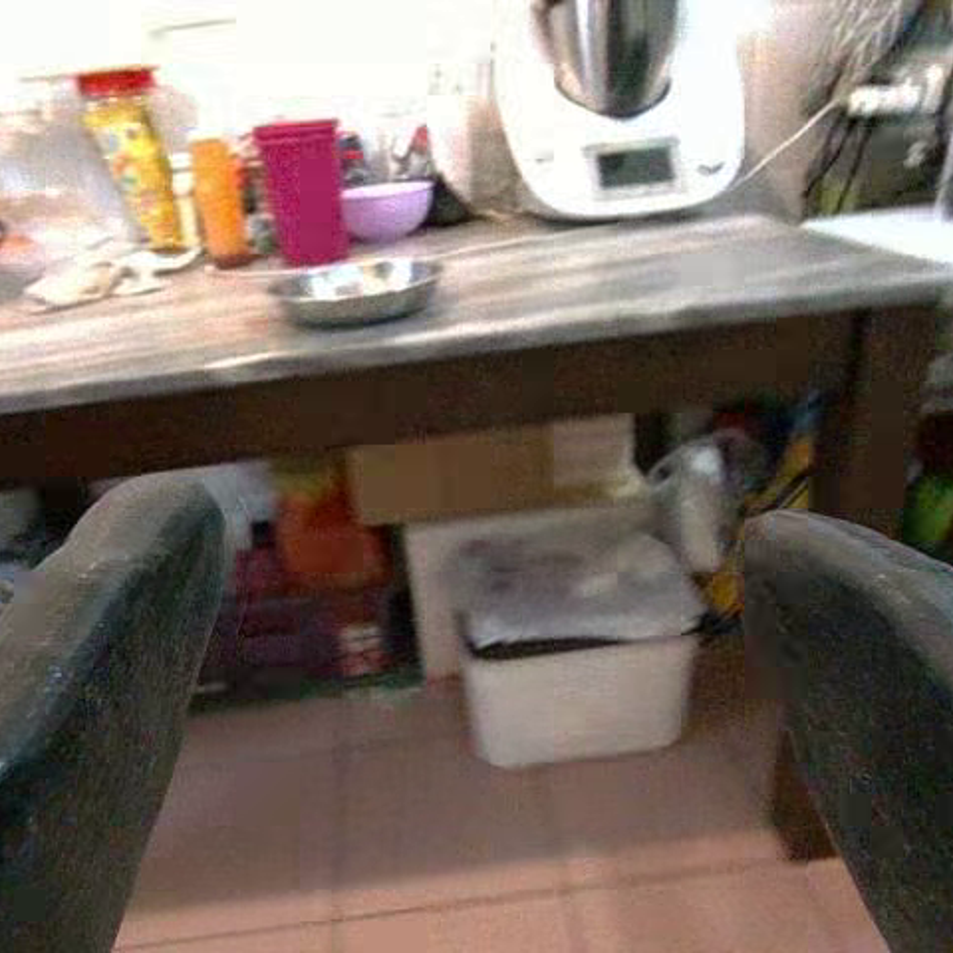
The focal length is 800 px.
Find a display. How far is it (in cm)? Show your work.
Location: (636, 169)
Endpoints: (599, 171), (674, 164)
Span in pixels = sqrt((674 - 599)^2 + (171 - 164)^2) = 75 px
Real span: about 8.9 cm
Depth = focal length * real span / span in pixels = 800 * 8.9 / 75 = 94.9 cm
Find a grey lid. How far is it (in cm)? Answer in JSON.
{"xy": [576, 636], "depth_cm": 102.9}
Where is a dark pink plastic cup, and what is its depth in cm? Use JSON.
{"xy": [306, 187], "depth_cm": 91.0}
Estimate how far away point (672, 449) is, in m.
1.191
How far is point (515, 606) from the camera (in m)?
1.066
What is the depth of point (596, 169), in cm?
95.5
